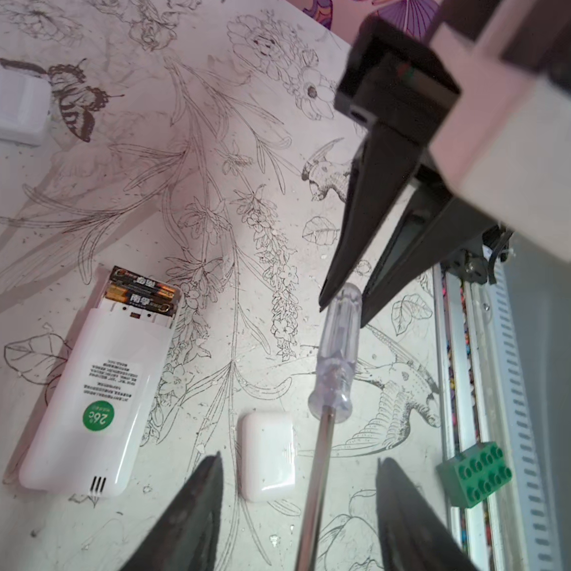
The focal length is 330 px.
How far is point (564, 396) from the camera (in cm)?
41.6
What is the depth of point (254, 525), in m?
0.222
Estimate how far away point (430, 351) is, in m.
0.352
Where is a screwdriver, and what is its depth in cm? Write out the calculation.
Pixel: (331, 404)
Edge pixels: (316, 557), (341, 289)
Span in the image = √((341 - 316)² + (557 - 289)²) = 269 px
Real span ≈ 9.8 cm
Distance = focal length · real span / span in the image = 330 · 9.8 / 269 = 12.0 cm
